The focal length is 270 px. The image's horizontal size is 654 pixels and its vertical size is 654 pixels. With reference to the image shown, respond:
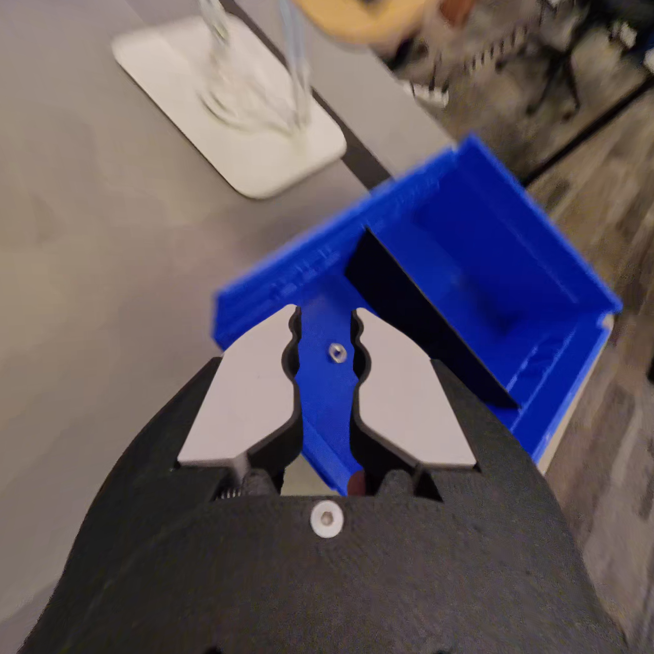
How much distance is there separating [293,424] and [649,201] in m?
3.263

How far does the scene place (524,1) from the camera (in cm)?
233.0

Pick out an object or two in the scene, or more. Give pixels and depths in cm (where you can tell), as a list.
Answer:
- small steel nut (337, 354): 27.3 cm
- table (88, 247): 23.9 cm
- dark divider (417, 336)
- blue bin (495, 254): 30.4 cm

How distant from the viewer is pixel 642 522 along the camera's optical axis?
1265 millimetres

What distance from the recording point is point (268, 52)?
1.141 ft

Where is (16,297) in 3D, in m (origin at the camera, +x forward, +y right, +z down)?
(0.216, -0.245, -0.023)

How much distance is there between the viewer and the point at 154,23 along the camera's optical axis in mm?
318

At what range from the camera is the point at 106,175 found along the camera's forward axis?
0.851ft

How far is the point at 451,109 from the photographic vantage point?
168.3 centimetres

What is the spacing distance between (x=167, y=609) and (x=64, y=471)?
0.775 ft

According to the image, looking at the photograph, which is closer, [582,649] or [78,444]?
[582,649]

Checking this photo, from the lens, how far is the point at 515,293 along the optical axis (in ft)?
1.028

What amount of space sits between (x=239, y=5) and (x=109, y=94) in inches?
9.09

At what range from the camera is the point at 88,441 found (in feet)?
0.673

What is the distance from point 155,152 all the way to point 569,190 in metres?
2.447

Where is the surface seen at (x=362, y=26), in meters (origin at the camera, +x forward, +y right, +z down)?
(0.155, 0.020, -0.170)

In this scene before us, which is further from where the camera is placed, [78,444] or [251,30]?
[251,30]
